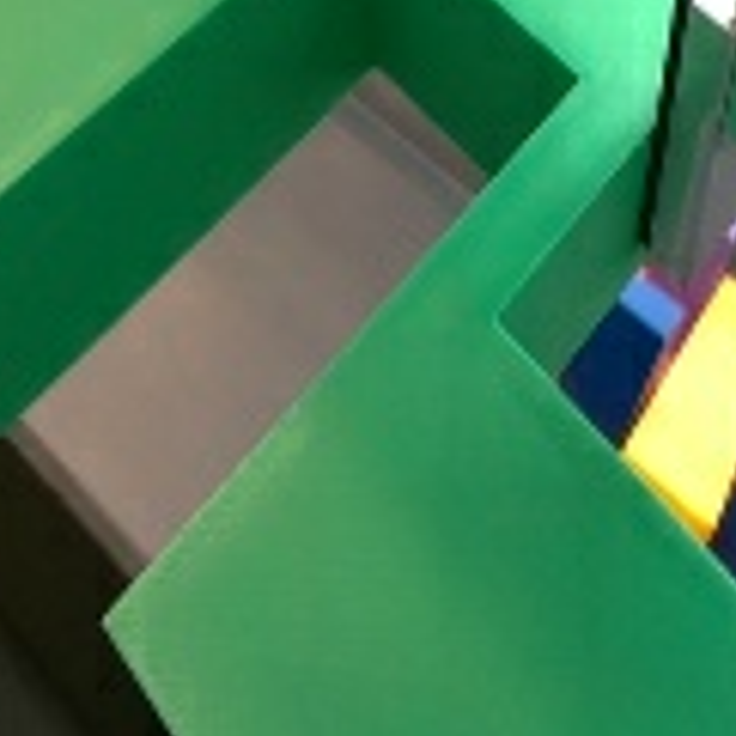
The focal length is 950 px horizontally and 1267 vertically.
The spot at pixel <562, 39> sits 4.9 inches from the camera.
The camera sees the spot at pixel <264, 282> at a depth of 18.8 inches.
The distance between the lens and the spot at pixel <337, 301> is 19.3 inches.
In the real scene, the spot at pixel <337, 301> and the spot at pixel <690, 641> are separated by 15.8 inches, point to point.
The spot at pixel <100, 282> sits 5.4 inches from the camera.
